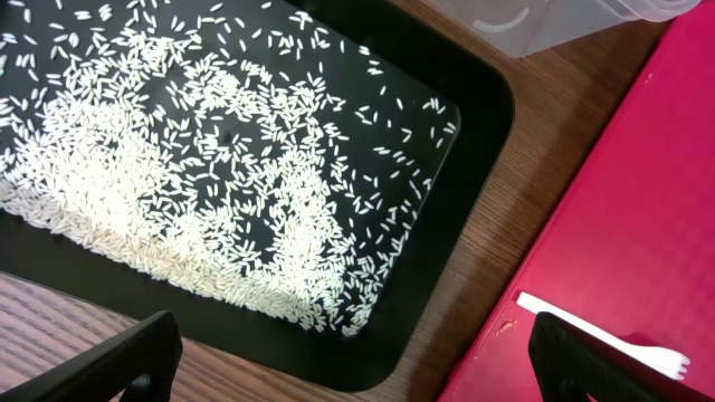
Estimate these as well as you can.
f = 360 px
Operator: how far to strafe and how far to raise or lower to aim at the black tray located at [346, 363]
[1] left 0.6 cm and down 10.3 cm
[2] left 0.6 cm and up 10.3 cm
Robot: [1] left 0.6 cm and down 10.3 cm
